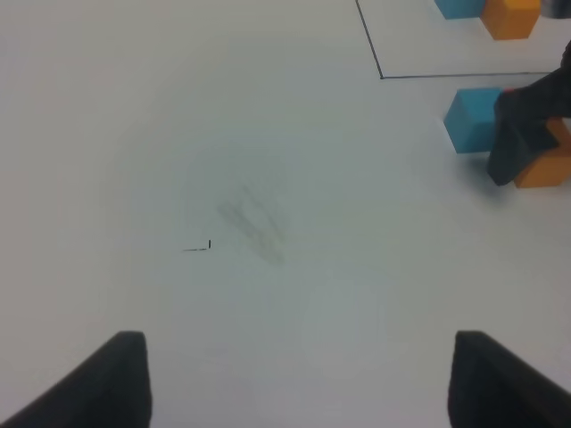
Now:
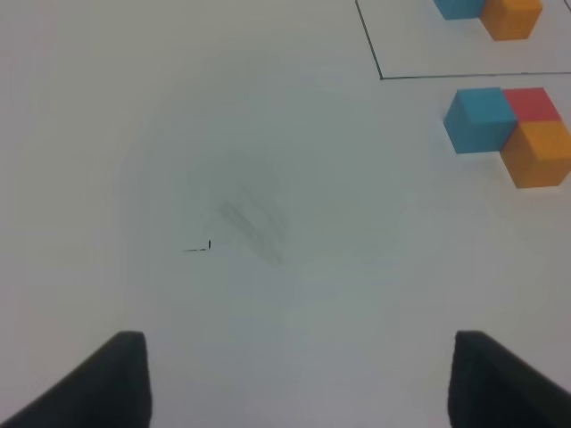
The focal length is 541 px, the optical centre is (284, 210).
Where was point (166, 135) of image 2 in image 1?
[165, 134]
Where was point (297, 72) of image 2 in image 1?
[297, 71]
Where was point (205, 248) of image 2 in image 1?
[205, 247]
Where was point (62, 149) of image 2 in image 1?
[61, 148]
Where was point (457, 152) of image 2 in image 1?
[457, 151]
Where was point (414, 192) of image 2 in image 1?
[414, 192]
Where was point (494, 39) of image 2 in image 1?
[495, 39]
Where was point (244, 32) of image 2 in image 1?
[243, 31]
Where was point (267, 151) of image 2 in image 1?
[266, 150]
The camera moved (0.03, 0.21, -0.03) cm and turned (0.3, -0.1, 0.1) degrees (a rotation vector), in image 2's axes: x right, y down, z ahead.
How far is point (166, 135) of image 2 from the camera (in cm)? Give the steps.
Match in image 1: (165, 134)
Lens distortion: small
Corrected for the turn = (165, 134) rotated by (-0.3, 0.1, -0.1) degrees = (166, 137)
Parallax in y = 137 - 135 = 2 px, too small to triangulate
Depth ~ 45.1 cm
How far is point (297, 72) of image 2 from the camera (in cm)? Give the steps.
Match in image 1: (297, 71)
Lens distortion: small
Corrected for the turn = (297, 71) rotated by (-0.3, 0.1, -0.1) degrees = (298, 74)
Parallax in y = 74 - 72 = 2 px, too small to triangulate
Depth ~ 50.4 cm
